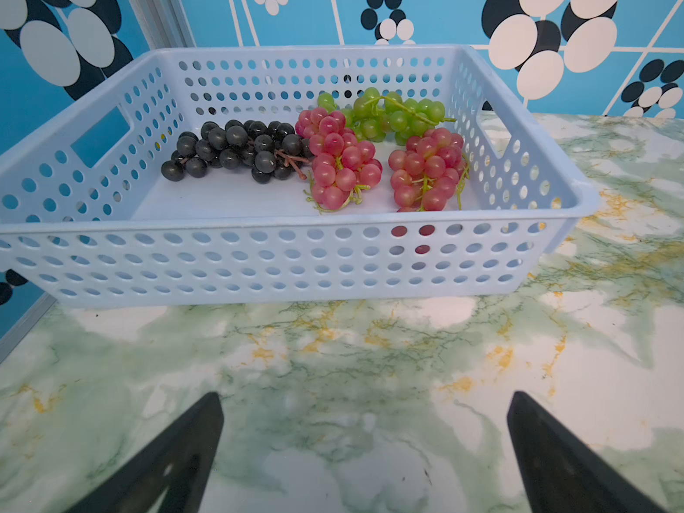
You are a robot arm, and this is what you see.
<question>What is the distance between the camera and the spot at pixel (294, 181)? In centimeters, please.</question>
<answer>29.5 cm</answer>
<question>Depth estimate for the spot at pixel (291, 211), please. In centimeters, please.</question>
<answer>26.8 cm</answer>
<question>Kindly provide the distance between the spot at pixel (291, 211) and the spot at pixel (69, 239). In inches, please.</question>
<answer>5.8 in</answer>
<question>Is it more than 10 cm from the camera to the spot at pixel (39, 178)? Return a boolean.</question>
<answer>True</answer>
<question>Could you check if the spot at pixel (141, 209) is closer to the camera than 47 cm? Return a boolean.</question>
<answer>True</answer>
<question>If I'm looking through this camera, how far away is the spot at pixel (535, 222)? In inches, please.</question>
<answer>5.7 in</answer>
